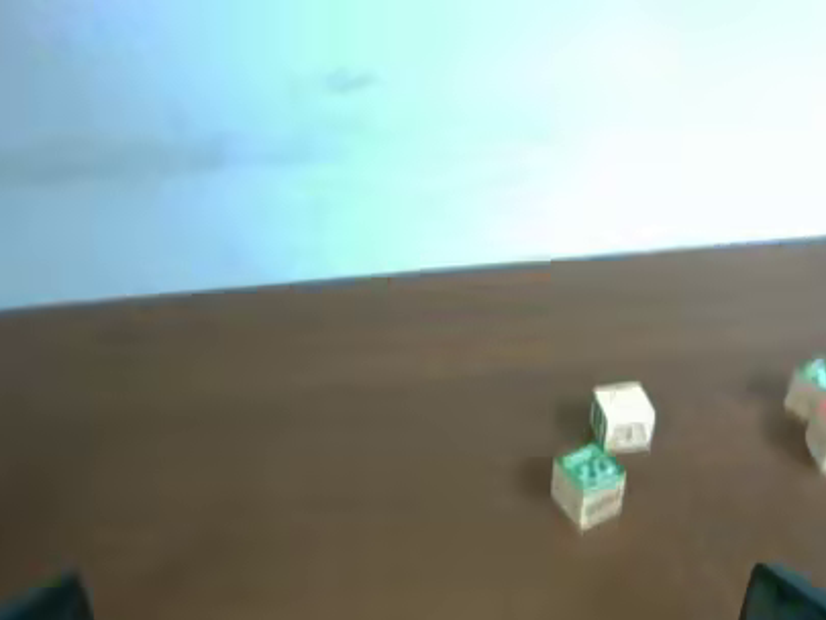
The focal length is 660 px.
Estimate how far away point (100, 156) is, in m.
0.529
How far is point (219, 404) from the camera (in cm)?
48.7
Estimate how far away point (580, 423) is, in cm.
44.3
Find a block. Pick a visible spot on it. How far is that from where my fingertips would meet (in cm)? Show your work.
Where the fingertips would meet: at (415, 602), depth ≈ 9.5 cm
Block: at (586, 470), depth ≈ 37.2 cm
Forward = object depth - fingertip depth = 37.2 - 9.5 = 27.7 cm
Right of the fingertips ≈ 9.3 cm
Down from the fingertips ≈ 2.3 cm
Distance = √(forward² + right² + down²) = √(27.7² + 9.3² + 2.3²) = 29.3 cm
